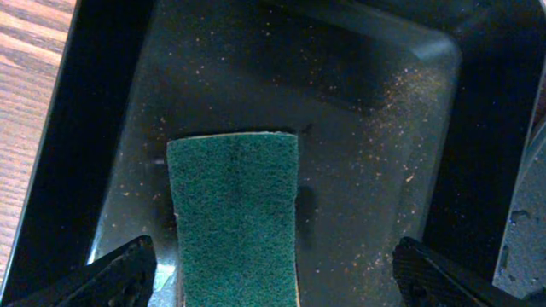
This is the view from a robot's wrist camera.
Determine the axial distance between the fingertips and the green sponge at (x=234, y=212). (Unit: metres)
0.033 metres
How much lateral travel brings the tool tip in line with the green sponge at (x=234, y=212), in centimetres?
1.8 centimetres to the left
